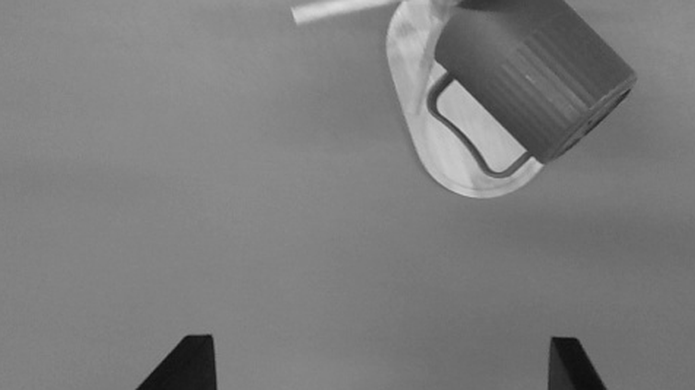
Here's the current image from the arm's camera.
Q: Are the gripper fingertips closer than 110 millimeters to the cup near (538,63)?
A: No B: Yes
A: A
